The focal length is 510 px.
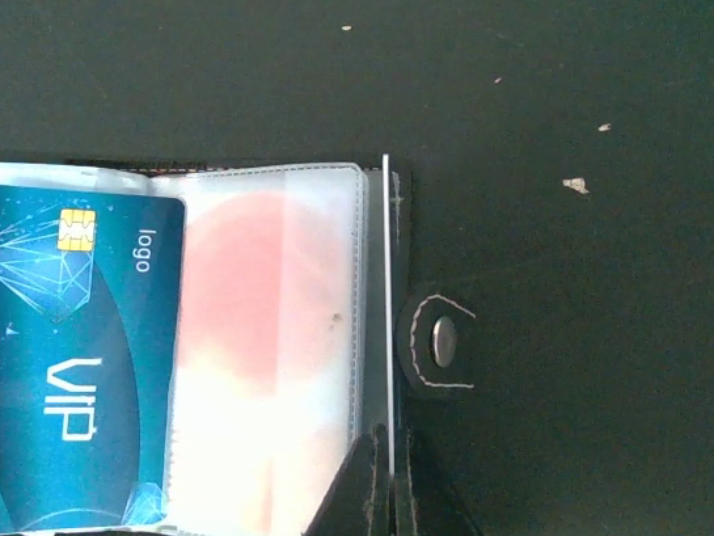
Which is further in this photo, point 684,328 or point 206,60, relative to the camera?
point 206,60

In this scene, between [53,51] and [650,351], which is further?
[53,51]

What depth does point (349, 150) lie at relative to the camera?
146mm

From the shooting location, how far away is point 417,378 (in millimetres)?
119

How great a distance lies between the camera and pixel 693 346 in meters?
0.125

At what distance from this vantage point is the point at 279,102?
15.1cm

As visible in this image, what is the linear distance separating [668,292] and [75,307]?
0.492 feet

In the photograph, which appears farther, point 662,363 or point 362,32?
point 362,32

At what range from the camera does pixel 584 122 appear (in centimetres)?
13.8

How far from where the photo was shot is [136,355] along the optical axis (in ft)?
0.426

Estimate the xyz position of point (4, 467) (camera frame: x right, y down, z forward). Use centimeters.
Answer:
(-8.3, 4.7, 12.2)

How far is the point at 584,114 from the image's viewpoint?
0.138 meters

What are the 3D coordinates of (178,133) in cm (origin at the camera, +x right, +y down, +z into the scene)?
(-5.2, -4.0, 15.4)

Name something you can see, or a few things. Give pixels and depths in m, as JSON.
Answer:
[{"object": "thin sheet", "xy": [388, 296], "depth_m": 0.126}]

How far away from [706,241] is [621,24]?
0.065 meters

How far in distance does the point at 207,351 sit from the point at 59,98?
96 millimetres

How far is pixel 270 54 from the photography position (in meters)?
0.154

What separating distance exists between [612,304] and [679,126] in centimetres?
5.2
